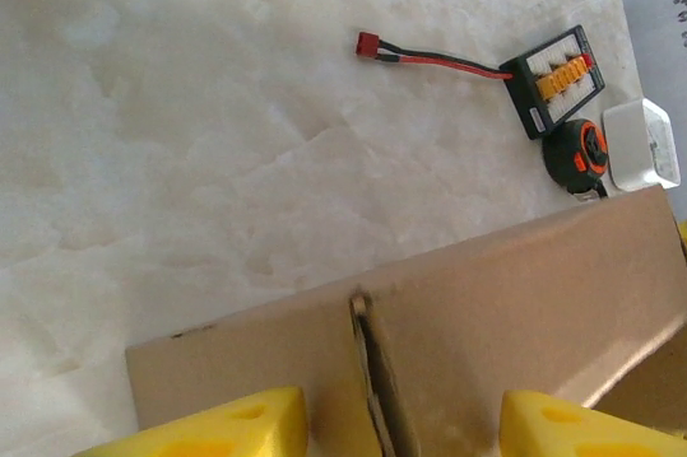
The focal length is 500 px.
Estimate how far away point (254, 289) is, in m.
0.232
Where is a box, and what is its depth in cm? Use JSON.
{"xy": [581, 306], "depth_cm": 14.1}
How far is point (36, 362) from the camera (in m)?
0.173
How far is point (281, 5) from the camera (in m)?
0.270
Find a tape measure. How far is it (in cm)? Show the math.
Position in the image: (576, 153)
Edges: (574, 120), (574, 194)
Apparent size = 194 - 120 = 74 px
True size: about 6.2 cm
Depth = focal length * true size / apparent size = 500 * 6.2 / 74 = 41.9 cm
